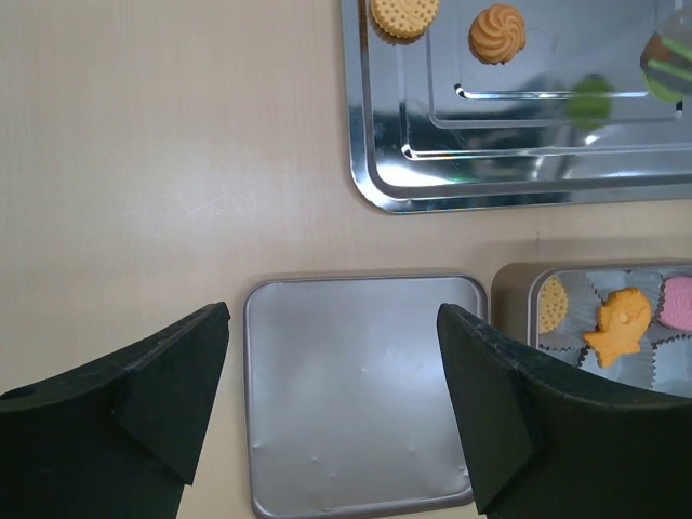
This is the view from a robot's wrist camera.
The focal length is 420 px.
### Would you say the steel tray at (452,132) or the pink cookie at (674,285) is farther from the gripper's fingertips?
pink cookie

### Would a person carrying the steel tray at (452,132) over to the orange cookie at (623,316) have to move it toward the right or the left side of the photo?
right

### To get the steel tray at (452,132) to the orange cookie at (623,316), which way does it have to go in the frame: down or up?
down

